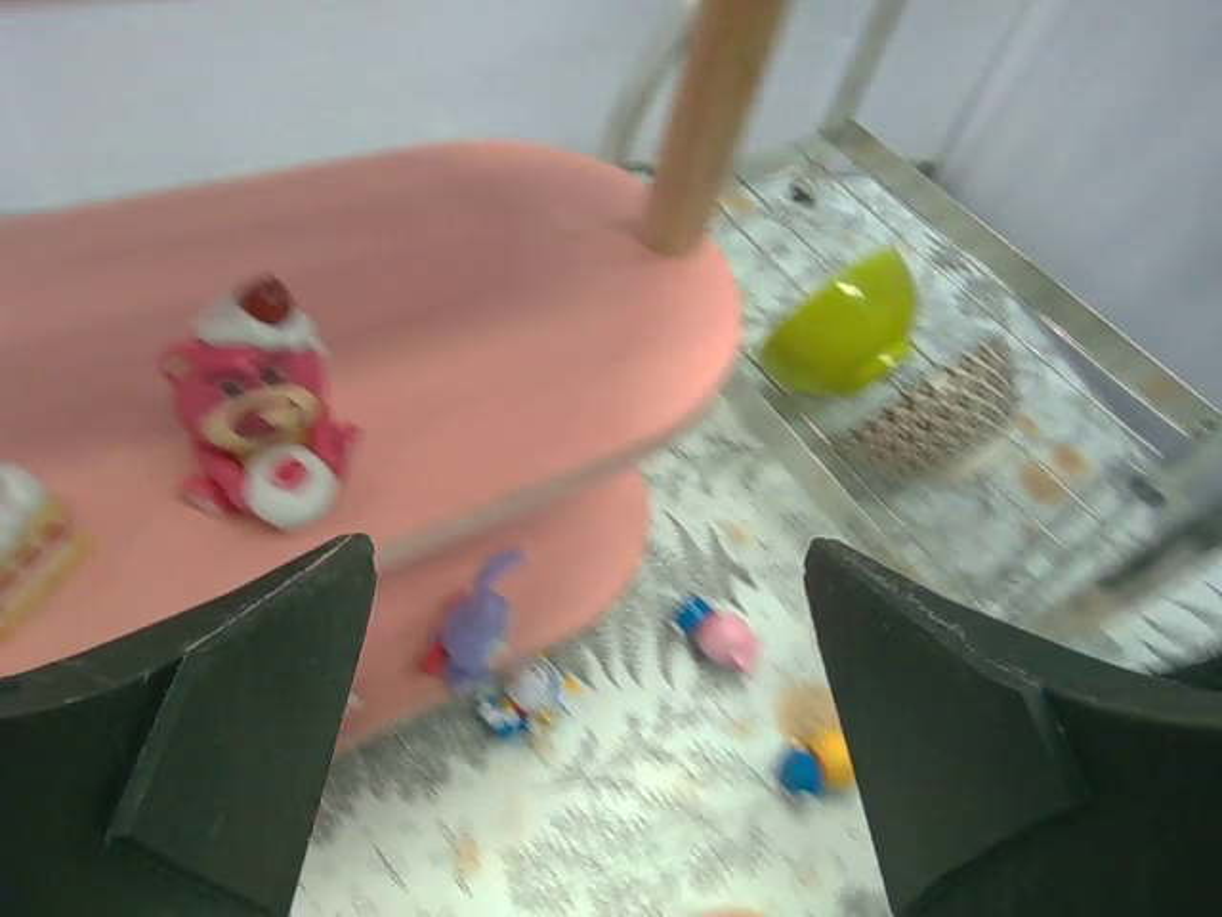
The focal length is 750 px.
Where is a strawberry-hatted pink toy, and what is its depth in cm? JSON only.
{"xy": [722, 635], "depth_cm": 40.7}
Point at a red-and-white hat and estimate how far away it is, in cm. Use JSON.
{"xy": [260, 316], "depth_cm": 18.0}
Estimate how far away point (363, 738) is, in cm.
34.5
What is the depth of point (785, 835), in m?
0.376
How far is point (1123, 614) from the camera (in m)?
0.338
